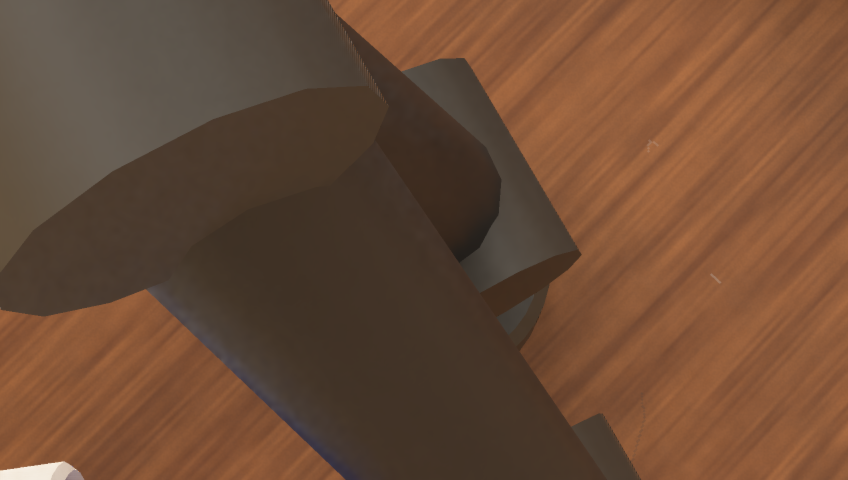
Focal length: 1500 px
In camera coordinates, point (506, 266) has a depth of 39 centimeters.
The estimated depth of point (159, 85) from the camera is 17 centimeters.
From where the picture was taken, point (123, 75) is about 17 centimeters away.
The camera sees point (18, 395) at a depth of 51 centimeters.
Along the optical axis, point (394, 136) is offset behind point (171, 27) by 11 centimeters.
Seen from the camera, point (825, 294) lies at a depth of 52 centimeters.
